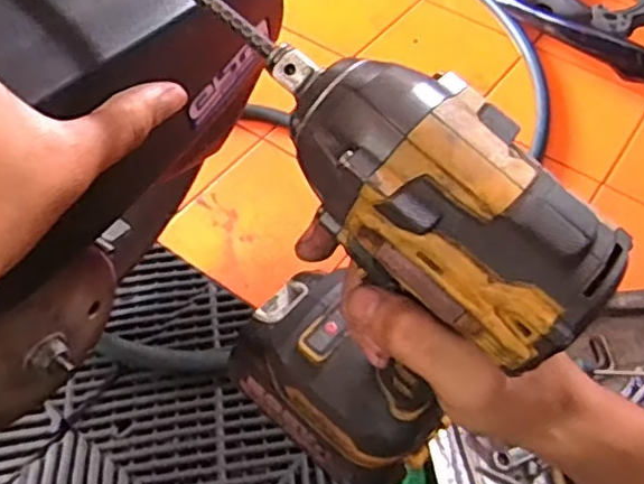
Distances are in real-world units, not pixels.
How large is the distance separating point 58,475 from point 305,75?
0.558 metres

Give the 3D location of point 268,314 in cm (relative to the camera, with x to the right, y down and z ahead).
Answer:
(-2.9, 3.8, 39.0)

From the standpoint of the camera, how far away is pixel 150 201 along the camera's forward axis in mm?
715

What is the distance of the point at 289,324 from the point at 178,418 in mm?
388

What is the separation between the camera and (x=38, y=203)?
23.3 cm

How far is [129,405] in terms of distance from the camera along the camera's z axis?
715 mm

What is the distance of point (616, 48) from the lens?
93.8cm

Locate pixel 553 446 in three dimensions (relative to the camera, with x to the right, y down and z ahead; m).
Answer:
(0.096, 0.083, 0.289)

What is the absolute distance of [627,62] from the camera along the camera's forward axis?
928 millimetres

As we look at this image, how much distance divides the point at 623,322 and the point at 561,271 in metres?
0.600

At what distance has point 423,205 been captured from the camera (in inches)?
8.14

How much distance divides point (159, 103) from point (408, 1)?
0.891m

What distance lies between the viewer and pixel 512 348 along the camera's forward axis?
0.210 metres

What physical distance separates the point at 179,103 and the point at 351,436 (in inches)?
7.02

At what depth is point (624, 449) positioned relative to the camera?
0.294m

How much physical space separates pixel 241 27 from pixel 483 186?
0.107 m

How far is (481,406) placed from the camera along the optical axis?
258mm

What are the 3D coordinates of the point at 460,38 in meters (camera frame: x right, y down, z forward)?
(0.214, -0.313, 1.020)
